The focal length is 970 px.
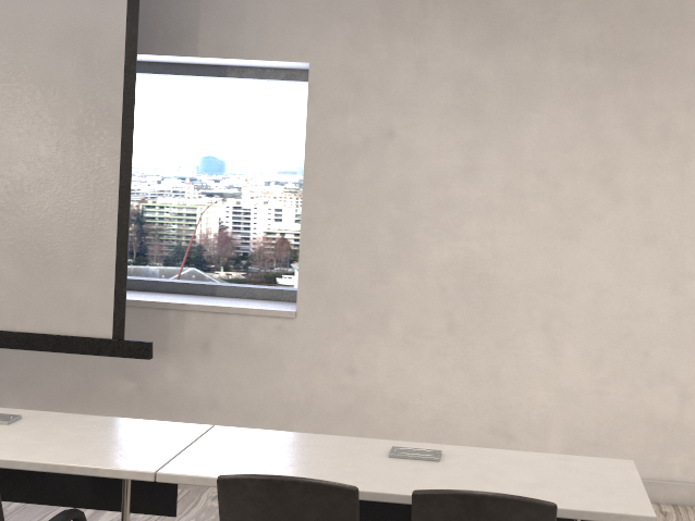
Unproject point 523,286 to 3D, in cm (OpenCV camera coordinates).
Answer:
(99, 15, 536)

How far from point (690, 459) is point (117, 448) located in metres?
3.36

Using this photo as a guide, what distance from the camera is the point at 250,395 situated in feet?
18.7

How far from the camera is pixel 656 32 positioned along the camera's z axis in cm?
512

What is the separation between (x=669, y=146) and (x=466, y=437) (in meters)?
1.99

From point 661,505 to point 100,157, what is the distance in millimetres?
3545

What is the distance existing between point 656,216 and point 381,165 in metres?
1.55

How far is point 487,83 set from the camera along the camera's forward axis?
5.31m

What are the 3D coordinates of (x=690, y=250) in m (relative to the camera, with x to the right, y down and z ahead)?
(1.88, -0.05, 5.18)

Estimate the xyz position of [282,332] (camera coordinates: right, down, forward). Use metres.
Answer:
(-0.37, 0.41, 5.62)

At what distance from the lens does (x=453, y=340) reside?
5456mm

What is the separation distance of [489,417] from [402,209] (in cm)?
128

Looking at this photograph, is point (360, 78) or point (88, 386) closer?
point (360, 78)

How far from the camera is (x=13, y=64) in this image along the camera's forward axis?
510cm

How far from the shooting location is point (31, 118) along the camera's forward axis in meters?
5.11

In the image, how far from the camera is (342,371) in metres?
5.58

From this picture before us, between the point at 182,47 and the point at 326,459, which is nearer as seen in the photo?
the point at 326,459

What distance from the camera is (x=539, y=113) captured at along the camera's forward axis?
5.27 m

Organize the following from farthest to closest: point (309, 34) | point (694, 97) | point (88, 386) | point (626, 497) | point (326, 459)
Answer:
point (88, 386)
point (309, 34)
point (694, 97)
point (326, 459)
point (626, 497)

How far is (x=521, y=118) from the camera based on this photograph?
5.29 m

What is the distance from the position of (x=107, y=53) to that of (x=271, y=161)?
1.32 m

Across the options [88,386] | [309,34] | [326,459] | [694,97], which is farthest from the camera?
[88,386]

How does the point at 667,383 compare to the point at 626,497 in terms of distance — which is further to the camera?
the point at 667,383
